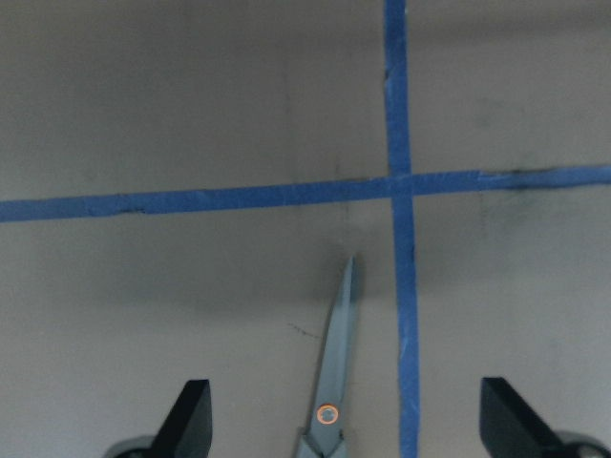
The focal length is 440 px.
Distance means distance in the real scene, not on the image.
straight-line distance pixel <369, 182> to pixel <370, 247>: 1.2 in
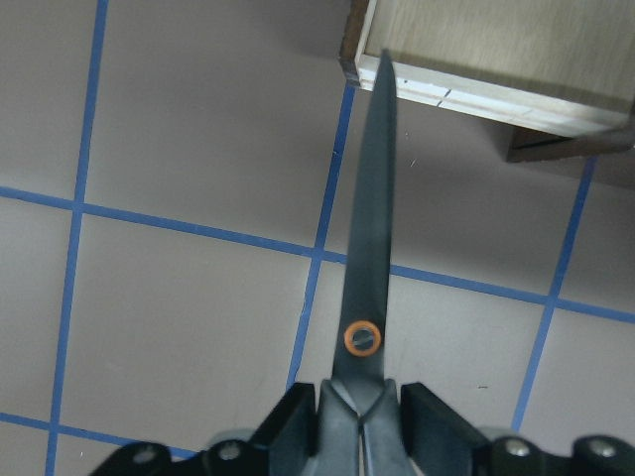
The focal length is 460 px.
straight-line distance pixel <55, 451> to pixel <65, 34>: 16.9 in
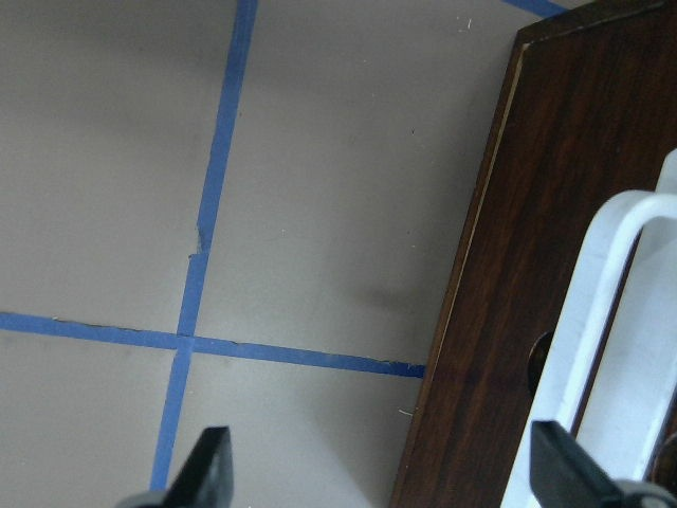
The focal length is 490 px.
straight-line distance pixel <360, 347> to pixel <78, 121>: 8.2 in
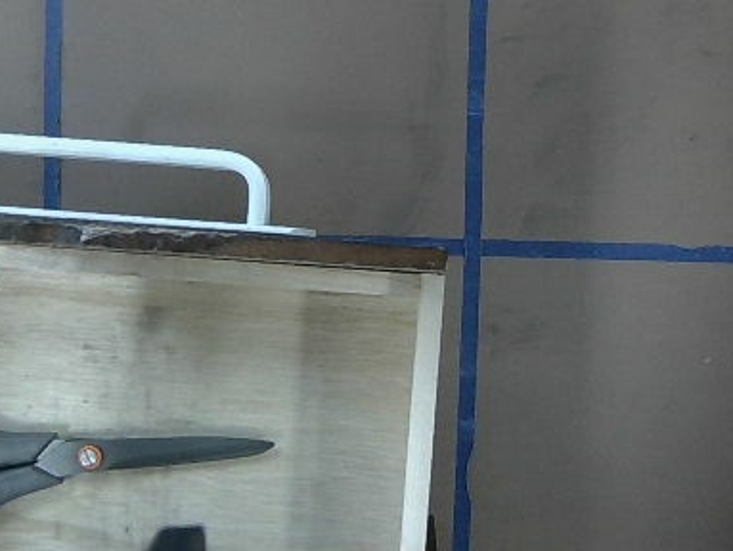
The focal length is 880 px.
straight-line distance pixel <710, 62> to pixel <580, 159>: 3.7 in
